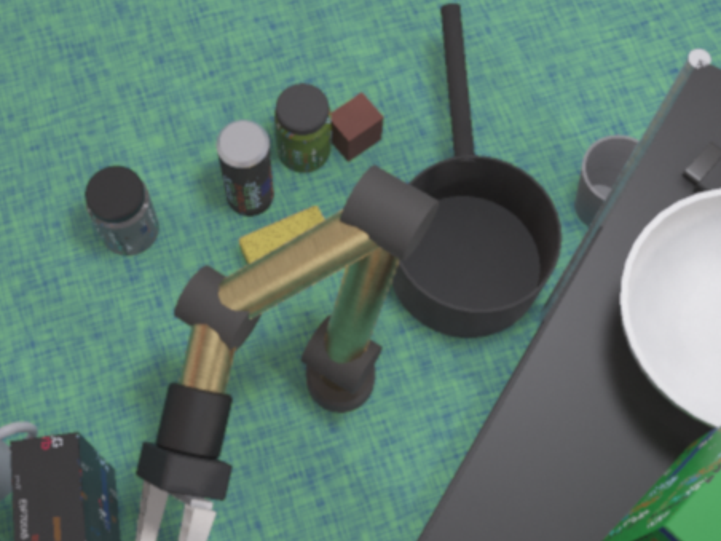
Q: Estimate the camera's range to the pot @ (477, 227). Use a full sentence.
A: In camera coordinates, the pot @ (477, 227) has a depth of 121.8 cm.
Q: Find the depth of the block @ (356, 126). Tell me briefly.
A: The camera depth at the block @ (356, 126) is 120.1 cm.
Q: Given the box @ (64, 505) and the spot at pixel (51, 238), return the one closer to the camera. Use a full sentence.
A: Of the box @ (64, 505) and the spot at pixel (51, 238), the lower depth value goes to the box @ (64, 505).
